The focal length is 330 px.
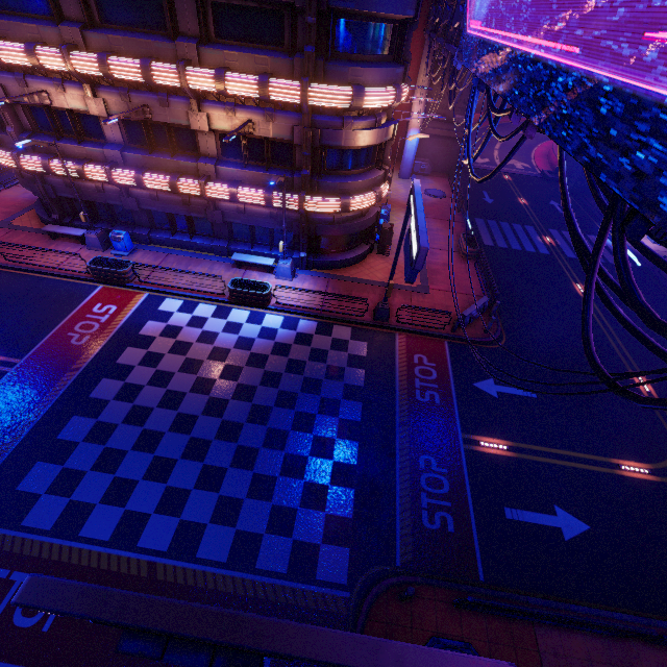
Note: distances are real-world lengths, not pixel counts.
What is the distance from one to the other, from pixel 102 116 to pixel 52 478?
16.2m

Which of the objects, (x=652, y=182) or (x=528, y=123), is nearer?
(x=652, y=182)

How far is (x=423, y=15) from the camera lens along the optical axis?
2927cm

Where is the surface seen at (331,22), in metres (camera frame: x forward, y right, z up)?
(12.95, -0.06, 12.08)

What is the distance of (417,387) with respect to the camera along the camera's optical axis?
15.3m

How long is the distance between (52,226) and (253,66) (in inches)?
617

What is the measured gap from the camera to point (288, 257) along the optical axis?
19.5 metres

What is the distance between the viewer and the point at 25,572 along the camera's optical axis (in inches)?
369

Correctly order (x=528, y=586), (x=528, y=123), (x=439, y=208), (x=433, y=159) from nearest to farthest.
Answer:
(x=528, y=123), (x=528, y=586), (x=439, y=208), (x=433, y=159)

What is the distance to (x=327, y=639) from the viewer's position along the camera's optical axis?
11.3 ft

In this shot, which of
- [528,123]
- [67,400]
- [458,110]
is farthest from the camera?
[458,110]

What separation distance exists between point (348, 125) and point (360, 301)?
8.62 metres

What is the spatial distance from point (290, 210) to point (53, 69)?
1177 centimetres

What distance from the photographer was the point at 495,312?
19406 millimetres

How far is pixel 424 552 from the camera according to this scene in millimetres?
10609

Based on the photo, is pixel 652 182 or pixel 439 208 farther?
pixel 439 208

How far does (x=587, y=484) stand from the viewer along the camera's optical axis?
12719 millimetres

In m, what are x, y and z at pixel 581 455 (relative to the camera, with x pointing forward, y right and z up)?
(13.54, 10.05, -4.97)

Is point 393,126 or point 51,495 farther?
point 393,126

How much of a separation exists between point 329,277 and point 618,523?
1674cm

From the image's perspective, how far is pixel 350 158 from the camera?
17.3 m

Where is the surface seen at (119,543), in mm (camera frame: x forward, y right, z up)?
(10047, -6452, -6326)

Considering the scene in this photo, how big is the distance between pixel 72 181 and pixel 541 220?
34.6m
